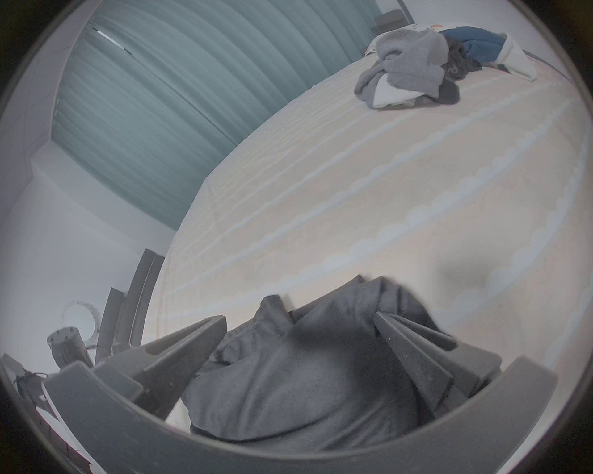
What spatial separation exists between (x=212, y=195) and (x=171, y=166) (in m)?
1.295

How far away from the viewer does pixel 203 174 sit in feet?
4.794

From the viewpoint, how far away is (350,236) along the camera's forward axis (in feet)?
0.488

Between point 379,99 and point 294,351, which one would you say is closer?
point 294,351

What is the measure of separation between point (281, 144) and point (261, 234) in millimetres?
304

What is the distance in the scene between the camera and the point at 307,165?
261 mm

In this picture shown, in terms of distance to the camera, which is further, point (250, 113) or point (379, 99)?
point (250, 113)

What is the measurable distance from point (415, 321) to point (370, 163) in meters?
0.174

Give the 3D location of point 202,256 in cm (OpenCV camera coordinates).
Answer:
(-23.2, 4.7, 35.9)

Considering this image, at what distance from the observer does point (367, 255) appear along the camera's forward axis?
130 millimetres

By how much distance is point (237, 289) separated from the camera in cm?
21.3

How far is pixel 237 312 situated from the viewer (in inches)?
7.57

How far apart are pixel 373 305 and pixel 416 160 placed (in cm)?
15.6

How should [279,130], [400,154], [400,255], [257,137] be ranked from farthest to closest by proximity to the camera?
1. [257,137]
2. [279,130]
3. [400,154]
4. [400,255]

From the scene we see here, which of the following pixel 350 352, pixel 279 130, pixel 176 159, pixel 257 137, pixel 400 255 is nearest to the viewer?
pixel 350 352

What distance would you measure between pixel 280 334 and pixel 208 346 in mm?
72

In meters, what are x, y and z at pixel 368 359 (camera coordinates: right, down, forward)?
(0.046, 0.077, 0.082)

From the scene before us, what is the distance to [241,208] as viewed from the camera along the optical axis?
13.50 inches

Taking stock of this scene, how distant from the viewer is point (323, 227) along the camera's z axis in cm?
17.5

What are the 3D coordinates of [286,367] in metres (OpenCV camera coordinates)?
(-0.008, 0.100, 0.104)

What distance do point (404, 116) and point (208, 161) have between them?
166.0cm

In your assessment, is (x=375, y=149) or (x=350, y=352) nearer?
(x=350, y=352)

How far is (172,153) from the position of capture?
1217 millimetres
